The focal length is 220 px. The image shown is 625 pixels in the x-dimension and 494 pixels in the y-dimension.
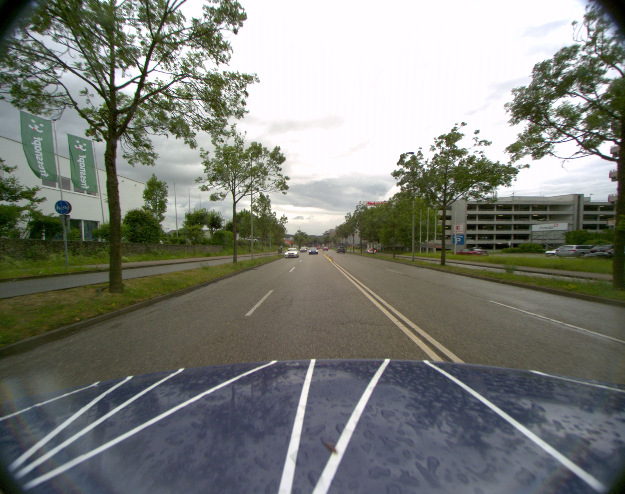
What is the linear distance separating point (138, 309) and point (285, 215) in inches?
1159

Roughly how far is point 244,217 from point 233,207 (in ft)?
126

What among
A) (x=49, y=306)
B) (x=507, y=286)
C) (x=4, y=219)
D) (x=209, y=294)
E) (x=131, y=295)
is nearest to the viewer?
(x=49, y=306)

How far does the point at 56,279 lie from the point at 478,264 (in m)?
29.3

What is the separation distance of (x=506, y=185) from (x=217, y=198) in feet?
65.7

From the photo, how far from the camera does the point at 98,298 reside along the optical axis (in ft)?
19.3

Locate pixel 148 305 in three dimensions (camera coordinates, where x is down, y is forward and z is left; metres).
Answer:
(1.65, 6.47, 4.86)

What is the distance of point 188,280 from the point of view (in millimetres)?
9489

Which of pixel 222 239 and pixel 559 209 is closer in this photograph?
pixel 222 239

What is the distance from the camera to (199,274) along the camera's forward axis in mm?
11215

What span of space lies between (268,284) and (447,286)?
7.96m

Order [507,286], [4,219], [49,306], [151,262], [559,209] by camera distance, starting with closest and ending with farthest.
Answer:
[49,306], [507,286], [4,219], [151,262], [559,209]

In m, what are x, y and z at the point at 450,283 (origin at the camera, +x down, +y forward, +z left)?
(1.58, 10.13, -6.33)

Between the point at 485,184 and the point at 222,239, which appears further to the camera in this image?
the point at 222,239

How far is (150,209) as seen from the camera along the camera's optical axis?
75.4 ft

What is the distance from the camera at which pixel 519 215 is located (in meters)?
67.0

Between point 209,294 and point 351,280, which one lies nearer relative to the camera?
point 209,294

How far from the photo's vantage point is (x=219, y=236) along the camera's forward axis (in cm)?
3542

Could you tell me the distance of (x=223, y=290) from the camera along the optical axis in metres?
9.01

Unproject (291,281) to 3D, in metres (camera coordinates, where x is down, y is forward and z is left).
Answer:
(1.55, 10.54, 1.04)

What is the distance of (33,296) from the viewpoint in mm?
5811

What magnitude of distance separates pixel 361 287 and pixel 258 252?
41.1 meters

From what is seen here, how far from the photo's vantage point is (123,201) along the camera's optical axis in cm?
2741
